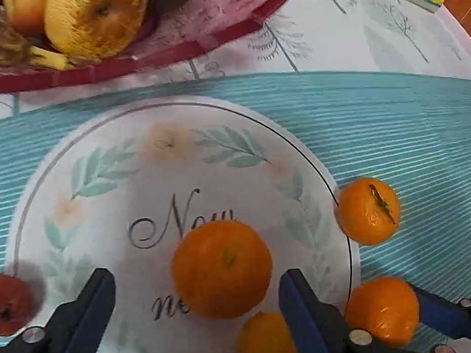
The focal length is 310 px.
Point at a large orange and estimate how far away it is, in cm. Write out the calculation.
Pixel: (221, 268)
Edge pixels: (180, 299), (263, 240)
Size in the image = √((263 - 180)² + (299 - 240)²) = 102 px
True size ≈ 4.5 cm
Distance from the camera = focal length × true size / size in the image = 310 × 4.5 / 102 = 13.7 cm
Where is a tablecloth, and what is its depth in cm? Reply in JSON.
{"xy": [423, 116], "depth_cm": 22.4}
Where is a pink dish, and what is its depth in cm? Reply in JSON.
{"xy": [236, 5], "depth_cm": 18.2}
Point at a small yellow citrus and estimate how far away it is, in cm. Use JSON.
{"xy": [266, 349], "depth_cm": 12.3}
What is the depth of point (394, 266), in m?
0.17
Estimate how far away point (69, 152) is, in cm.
17.5
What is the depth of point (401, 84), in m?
0.24
